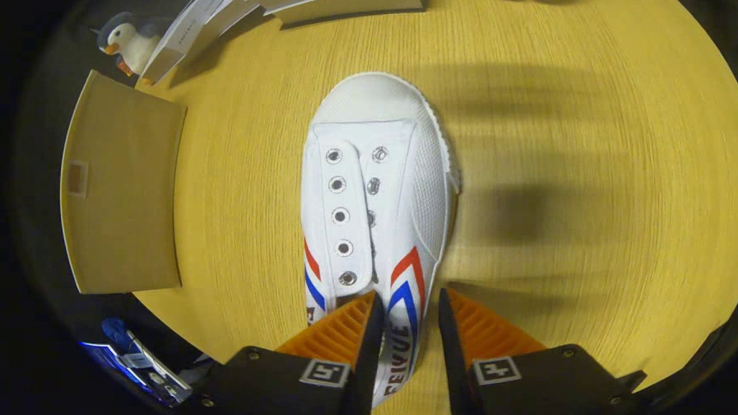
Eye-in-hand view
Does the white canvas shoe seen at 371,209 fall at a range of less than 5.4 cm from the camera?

No

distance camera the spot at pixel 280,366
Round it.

The depth of the spot at pixel 280,366 is 7 cm.

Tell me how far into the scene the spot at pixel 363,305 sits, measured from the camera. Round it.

Along the camera's viewing axis, the spot at pixel 363,305 is 13 cm out.

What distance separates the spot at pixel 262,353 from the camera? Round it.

Looking through the camera, the spot at pixel 262,353 is about 8 cm away.

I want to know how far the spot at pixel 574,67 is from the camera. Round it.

The spot at pixel 574,67 has a depth from the camera of 12 cm.

